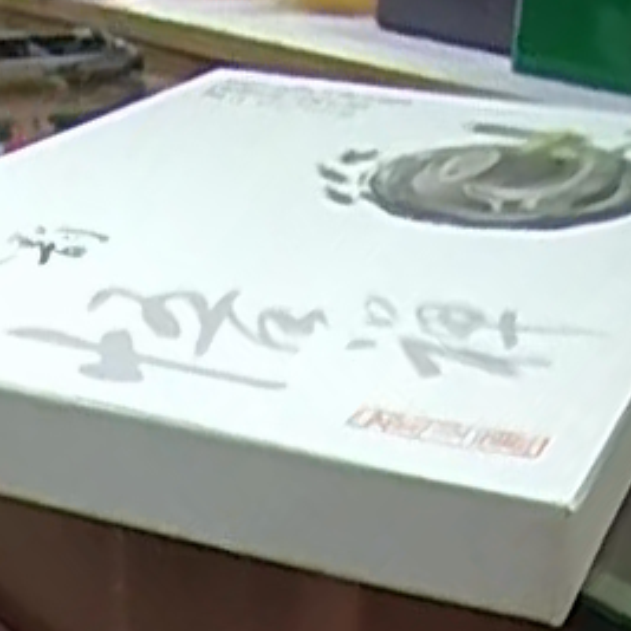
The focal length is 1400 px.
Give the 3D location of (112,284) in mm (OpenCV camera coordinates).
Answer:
(-63, -9, 434)

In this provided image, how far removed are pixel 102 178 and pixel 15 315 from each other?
0.454ft

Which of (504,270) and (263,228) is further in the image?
(263,228)

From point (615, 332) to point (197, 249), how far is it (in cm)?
14.3

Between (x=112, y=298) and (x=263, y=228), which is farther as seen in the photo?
(x=263, y=228)

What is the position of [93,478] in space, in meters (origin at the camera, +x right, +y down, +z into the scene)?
(-0.054, 0.040, 0.339)

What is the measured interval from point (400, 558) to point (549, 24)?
0.517m

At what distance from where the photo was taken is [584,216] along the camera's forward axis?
19.56 inches

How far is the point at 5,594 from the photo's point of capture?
0.586 meters

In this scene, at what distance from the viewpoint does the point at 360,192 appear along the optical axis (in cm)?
53.3

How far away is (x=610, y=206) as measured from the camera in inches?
20.07

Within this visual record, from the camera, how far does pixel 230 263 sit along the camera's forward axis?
0.450 meters

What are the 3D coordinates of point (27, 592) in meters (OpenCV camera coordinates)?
(-0.121, 0.116, 0.576)

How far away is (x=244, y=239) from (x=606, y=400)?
165mm

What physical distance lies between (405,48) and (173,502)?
546mm

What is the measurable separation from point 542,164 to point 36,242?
0.695 ft

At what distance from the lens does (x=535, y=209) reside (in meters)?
0.507

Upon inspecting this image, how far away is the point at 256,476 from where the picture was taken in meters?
0.323

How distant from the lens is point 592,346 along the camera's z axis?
382 mm

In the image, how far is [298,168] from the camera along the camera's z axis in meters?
0.565
